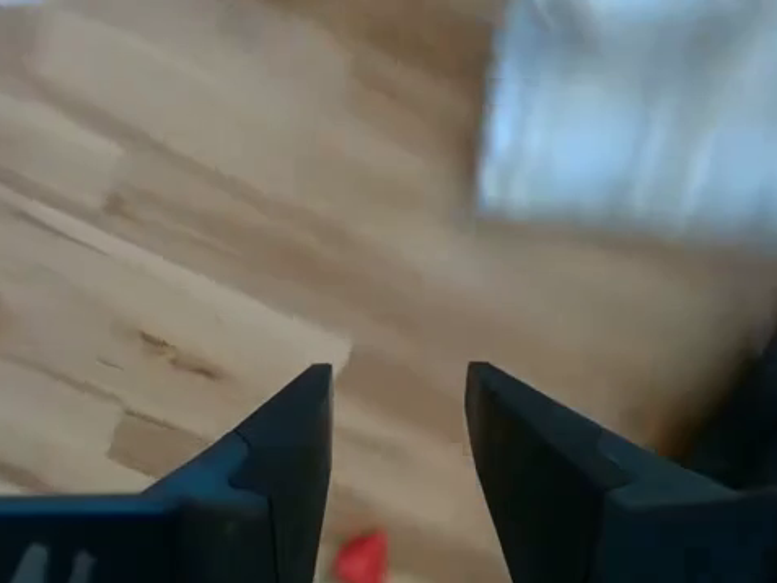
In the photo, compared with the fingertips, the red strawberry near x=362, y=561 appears lower.
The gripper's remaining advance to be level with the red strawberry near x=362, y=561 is 14cm.
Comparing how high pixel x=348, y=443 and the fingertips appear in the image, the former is lower.
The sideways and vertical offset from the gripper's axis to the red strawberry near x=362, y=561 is 0cm left and 20cm down.
